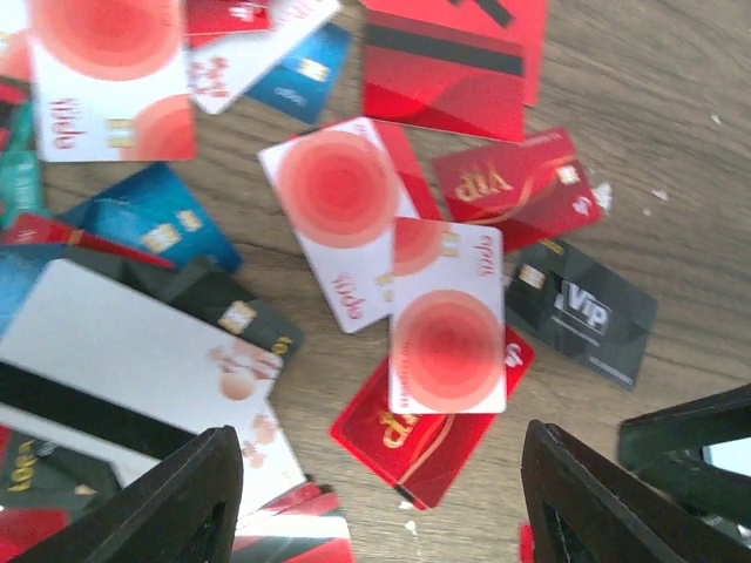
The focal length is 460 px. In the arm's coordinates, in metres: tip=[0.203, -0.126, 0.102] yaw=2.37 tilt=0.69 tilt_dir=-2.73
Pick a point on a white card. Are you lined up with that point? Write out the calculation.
White card: pixel (446, 323)
Where the gripper would land if it went straight down: (313, 416)
Offset right in the picture: about 0.058 m
Offset up in the picture: about 0.038 m
Picture right, in the arm's axes = (cos(yaw), sin(yaw)) = (cos(2.37), sin(2.37)) = (-0.717, 0.697)
Picture up, in the arm's axes = (-sin(yaw), cos(yaw)) = (-0.697, -0.717)
Move = offset right * picture right + offset up * picture up = 0.058 * (-0.717, 0.697) + 0.038 * (-0.697, -0.717) = (-0.068, 0.013) m
Target = tip + move = (0.203, -0.126) + (-0.068, 0.013) = (0.135, -0.113) m
Length of the move = sqrt((-0.068)^2 + 0.013^2) = 0.069 m
Lined up (within 0.02 m)? 0.069 >= 0.02, so no
